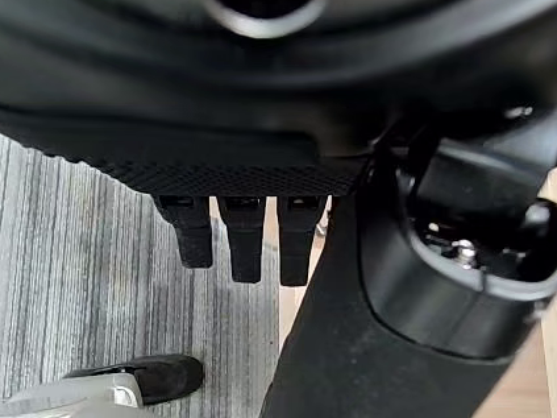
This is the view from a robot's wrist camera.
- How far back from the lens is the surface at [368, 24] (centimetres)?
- 4.8 centimetres.
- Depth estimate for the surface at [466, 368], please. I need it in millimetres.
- 59 millimetres.
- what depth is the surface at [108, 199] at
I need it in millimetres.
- 605 millimetres.
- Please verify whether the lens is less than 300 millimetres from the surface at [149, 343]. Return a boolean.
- False
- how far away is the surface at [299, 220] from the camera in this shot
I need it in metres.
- 0.131 metres.
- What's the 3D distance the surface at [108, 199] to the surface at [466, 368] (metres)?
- 0.616 metres.
